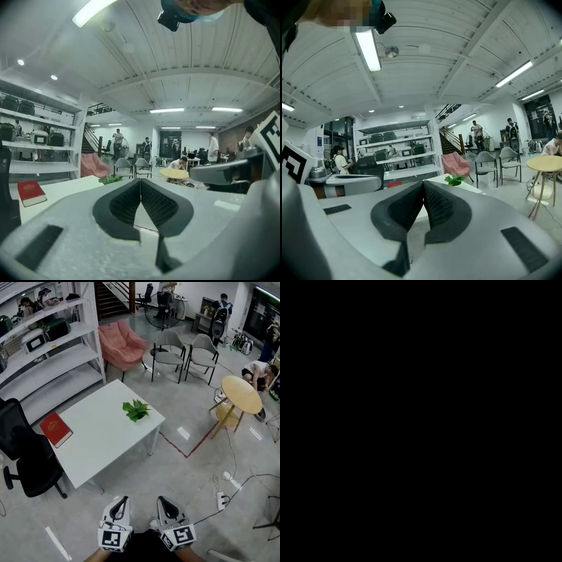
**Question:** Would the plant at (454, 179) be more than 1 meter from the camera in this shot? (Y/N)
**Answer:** N

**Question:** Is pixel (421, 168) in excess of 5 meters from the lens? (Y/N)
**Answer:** N

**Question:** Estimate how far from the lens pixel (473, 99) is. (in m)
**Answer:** 3.11 meters

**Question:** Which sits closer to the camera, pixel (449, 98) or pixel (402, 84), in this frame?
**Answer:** Pixel (402, 84)

